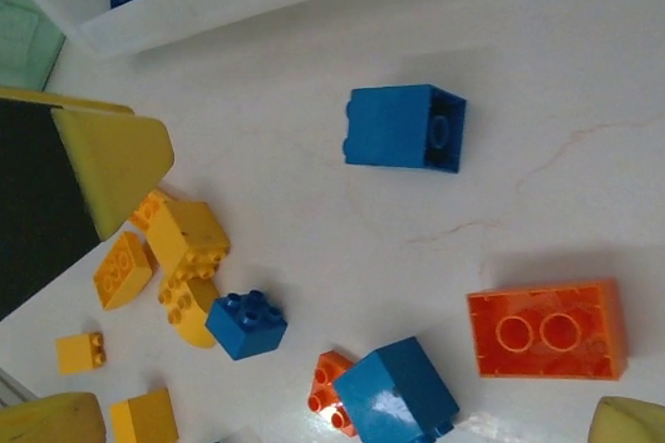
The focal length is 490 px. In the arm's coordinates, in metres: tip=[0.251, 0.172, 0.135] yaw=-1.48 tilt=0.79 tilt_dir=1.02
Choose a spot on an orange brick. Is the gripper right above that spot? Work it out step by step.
Orange brick: pixel (561, 330)
Where the gripper would land: (529, 331)
Error right in the picture ≈ 0.010 m
Error up in the picture ≈ 0.001 m
Picture right, in the arm's axes = (cos(yaw), sin(yaw)) = (cos(-1.48), sin(-1.48)) = (0.091, -0.996)
Picture up, in the arm's axes = (-sin(yaw), cos(yaw)) = (0.996, 0.091)
Move = error right * picture right + error up * picture up = 0.010 * (0.091, -0.996) + 0.001 * (0.996, 0.091) = (0.002, -0.010) m
Goal = tip + move = (0.251, 0.172) + (0.002, -0.010) = (0.253, 0.162) m
Length of the move = sqrt(0.002^2 + (-0.010)^2) = 0.010 m
Lined up (within 0.02 m)? 0.010 < 0.02, so yes
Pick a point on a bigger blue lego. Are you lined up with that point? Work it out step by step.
Bigger blue lego: pixel (397, 399)
Where the gripper would land: (529, 331)
Error right in the picture ≈ -0.049 m
Error up in the picture ≈ -0.033 m
Picture right, in the arm's axes = (cos(yaw), sin(yaw)) = (cos(-1.48), sin(-1.48)) = (0.091, -0.996)
Picture up, in the arm's axes = (-sin(yaw), cos(yaw)) = (0.996, 0.091)
Move = error right * picture right + error up * picture up = -0.049 * (0.091, -0.996) + (-0.033) * (0.996, 0.091) = (-0.037, 0.046) m
Goal = tip + move = (0.251, 0.172) + (-0.037, 0.046) = (0.214, 0.218) m
Length of the move = sqrt((-0.037)^2 + 0.046^2) = 0.059 m
Lined up (within 0.02 m)? 0.059 >= 0.02, so no
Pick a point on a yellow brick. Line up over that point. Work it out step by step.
Yellow brick: pixel (146, 431)
Where the gripper would land: (529, 331)
Error right in the picture ≈ -0.263 m
Error up in the picture ≈ -0.107 m
Picture right, in the arm's axes = (cos(yaw), sin(yaw)) = (cos(-1.48), sin(-1.48)) = (0.091, -0.996)
Picture up, in the arm's axes = (-sin(yaw), cos(yaw)) = (0.996, 0.091)
Move = error right * picture right + error up * picture up = -0.263 * (0.091, -0.996) + (-0.107) * (0.996, 0.091) = (-0.131, 0.252) m
Goal = tip + move = (0.251, 0.172) + (-0.131, 0.252) = (0.120, 0.424) m
Length of the move = sqrt((-0.131)^2 + 0.252^2) = 0.284 m
Already lined up (within 0.02 m)? 0.284 >= 0.02, so no
